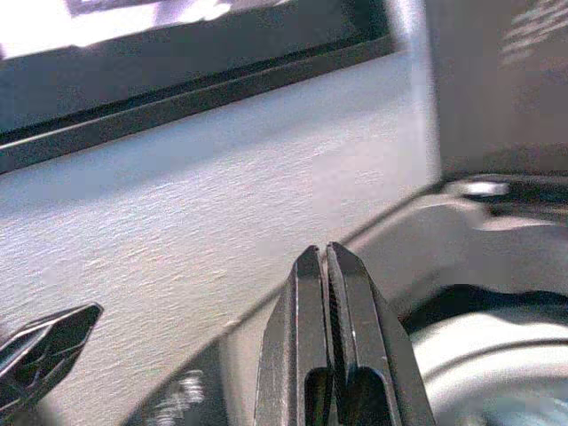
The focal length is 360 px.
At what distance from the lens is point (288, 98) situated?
0.530m

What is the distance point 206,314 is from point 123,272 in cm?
12.7

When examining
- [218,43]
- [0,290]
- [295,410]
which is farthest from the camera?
[218,43]

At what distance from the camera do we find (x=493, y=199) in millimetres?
335

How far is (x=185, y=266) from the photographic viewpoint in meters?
0.478

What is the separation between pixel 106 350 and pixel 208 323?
0.129 m

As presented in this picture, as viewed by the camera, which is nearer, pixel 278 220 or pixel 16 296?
pixel 16 296

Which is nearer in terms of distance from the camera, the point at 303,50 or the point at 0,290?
the point at 0,290

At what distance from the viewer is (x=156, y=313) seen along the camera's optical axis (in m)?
0.465

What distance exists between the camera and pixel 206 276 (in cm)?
49.4

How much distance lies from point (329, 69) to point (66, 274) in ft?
1.495

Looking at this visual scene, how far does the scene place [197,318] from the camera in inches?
19.36

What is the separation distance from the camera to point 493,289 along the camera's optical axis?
35.9 centimetres

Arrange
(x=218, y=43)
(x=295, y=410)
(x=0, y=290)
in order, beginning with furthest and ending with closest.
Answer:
1. (x=218, y=43)
2. (x=0, y=290)
3. (x=295, y=410)

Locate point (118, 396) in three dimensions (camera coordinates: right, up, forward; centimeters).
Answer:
(-21.0, -23.7, 45.4)

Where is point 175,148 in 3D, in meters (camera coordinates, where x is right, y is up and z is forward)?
(-0.139, 0.077, 0.458)

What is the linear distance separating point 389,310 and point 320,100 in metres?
0.516

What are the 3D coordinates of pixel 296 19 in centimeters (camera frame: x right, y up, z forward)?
(1.9, 28.0, 53.1)

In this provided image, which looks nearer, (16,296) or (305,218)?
(16,296)

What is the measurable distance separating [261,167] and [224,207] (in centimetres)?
7.9

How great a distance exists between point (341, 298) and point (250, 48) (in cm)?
49.3

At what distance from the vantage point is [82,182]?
1.341 feet

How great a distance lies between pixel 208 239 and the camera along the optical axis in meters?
0.492
